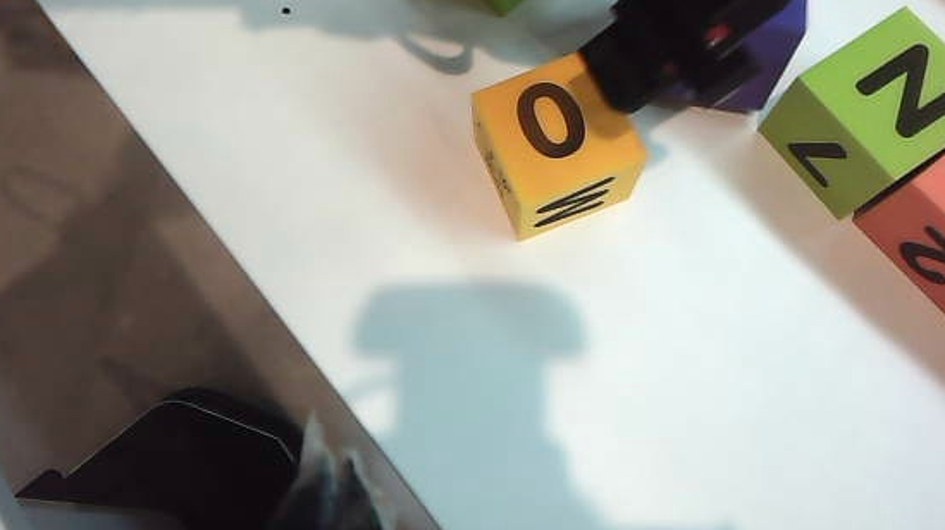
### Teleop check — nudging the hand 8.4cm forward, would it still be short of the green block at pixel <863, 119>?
Yes

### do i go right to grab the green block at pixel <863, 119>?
Yes

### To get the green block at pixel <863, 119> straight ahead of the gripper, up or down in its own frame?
Down

